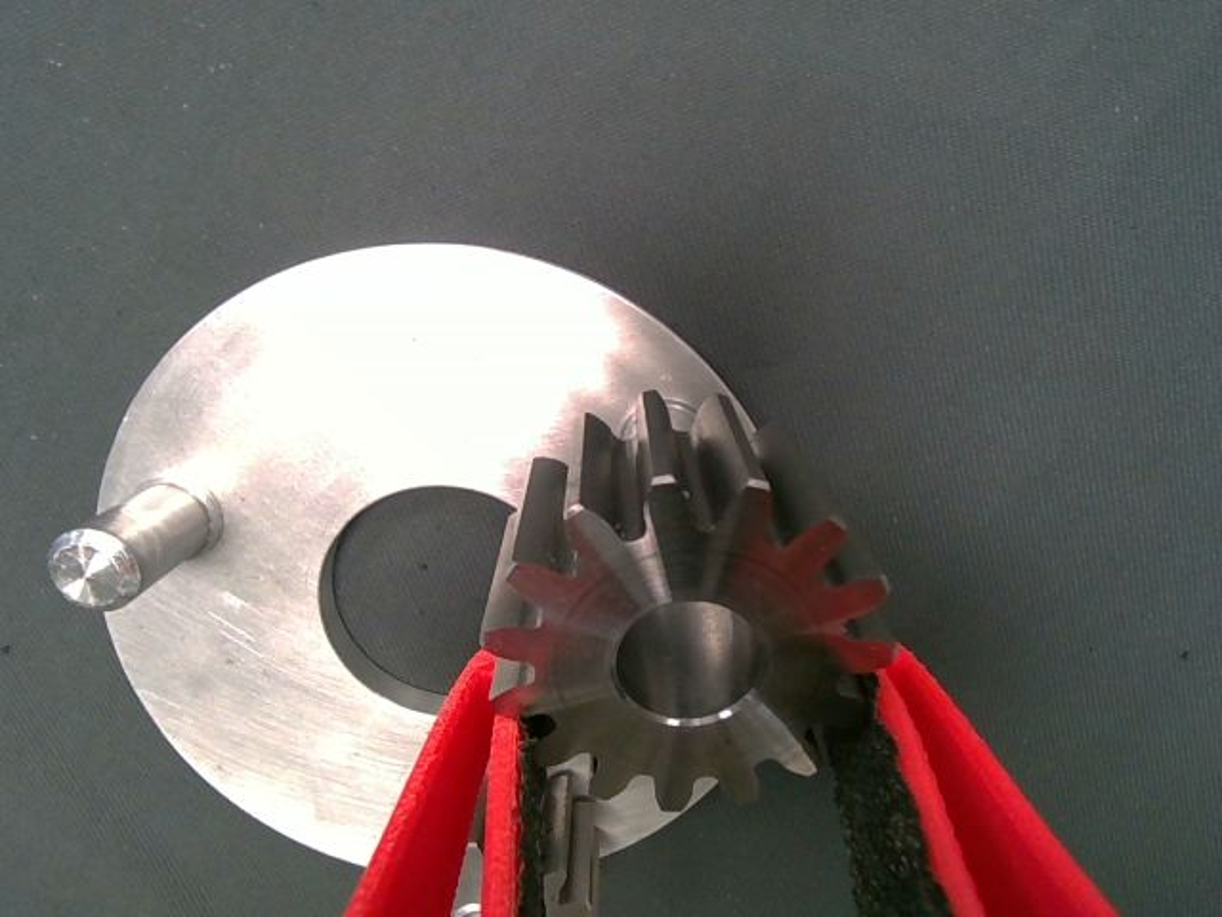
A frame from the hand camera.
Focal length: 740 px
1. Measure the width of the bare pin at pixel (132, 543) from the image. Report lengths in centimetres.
Best guess: 1.4 centimetres.
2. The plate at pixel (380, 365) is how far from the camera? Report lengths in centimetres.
The plate at pixel (380, 365) sits about 13.3 centimetres away.
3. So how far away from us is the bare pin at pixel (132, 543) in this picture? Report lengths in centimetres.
I'd estimate 11.8 centimetres.
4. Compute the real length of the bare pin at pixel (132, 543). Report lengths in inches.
1.2 inches.
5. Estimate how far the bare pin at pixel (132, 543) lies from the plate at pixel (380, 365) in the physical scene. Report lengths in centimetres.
Close to 5.0 centimetres.
